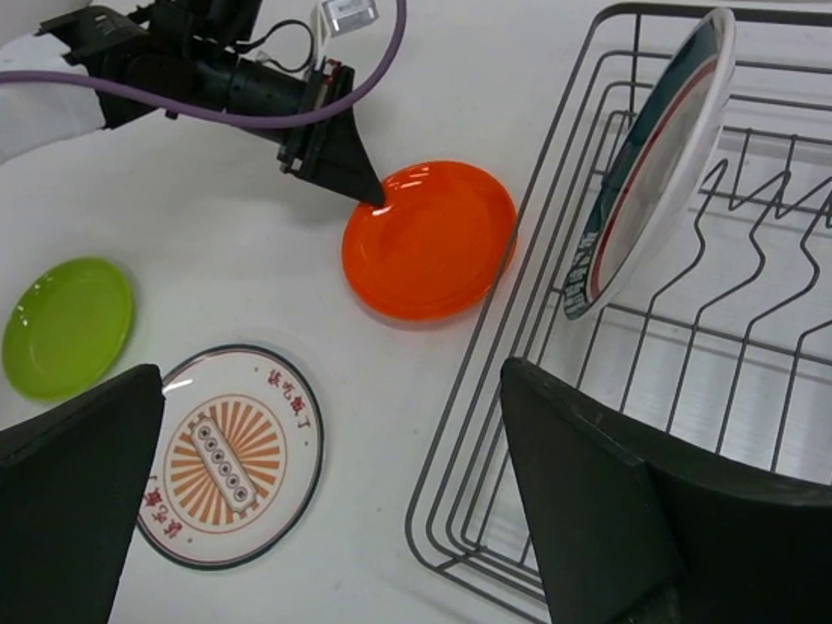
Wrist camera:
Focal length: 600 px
- Q: how far are the fingertips from the orange plate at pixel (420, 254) (cm)? Round it.
- Right now, the orange plate is 37 centimeters from the gripper tips.
- Which way is the rack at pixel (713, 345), left or right of the gripper jaws?
- Horizontally, the rack is offset from the gripper to the right.
- How much reach is still needed along the approach axis to get level with the rack (cm)? Round it.
- Counting only the direction the gripper points, the rack is ahead of the jaw tips by 16 centimeters.
